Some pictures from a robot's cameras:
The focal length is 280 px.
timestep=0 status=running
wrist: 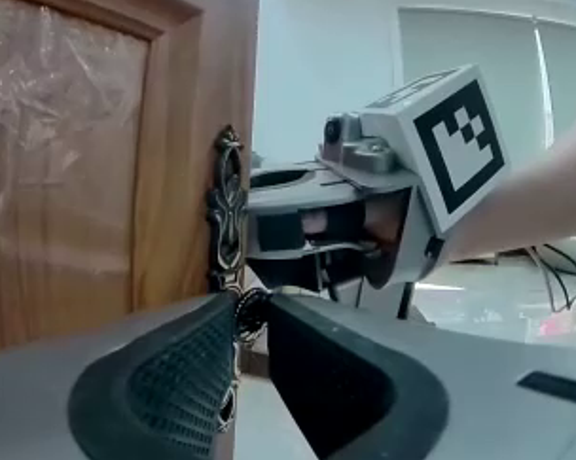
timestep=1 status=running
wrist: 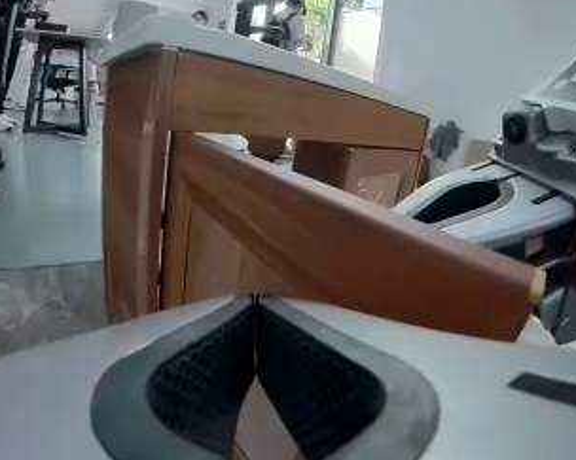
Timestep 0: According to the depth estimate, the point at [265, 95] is 2.8m from the camera.
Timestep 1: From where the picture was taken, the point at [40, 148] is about 1.3m away.
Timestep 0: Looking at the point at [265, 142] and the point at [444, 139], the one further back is the point at [265, 142].
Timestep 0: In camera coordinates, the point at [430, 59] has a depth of 2.6m.
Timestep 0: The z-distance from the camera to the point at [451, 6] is 2.3m.
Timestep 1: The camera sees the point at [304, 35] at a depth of 2.2m.
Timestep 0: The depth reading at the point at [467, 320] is 2.5m.
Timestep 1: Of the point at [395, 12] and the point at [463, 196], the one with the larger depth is the point at [395, 12].
